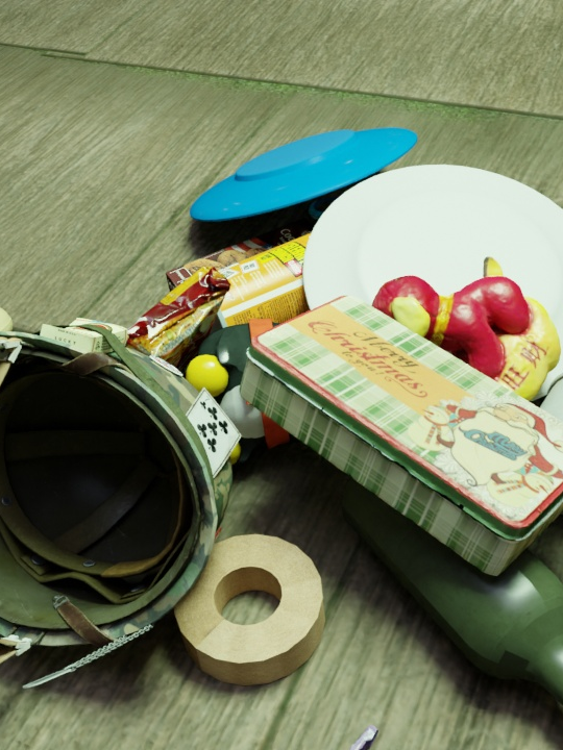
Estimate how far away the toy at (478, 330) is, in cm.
67.5
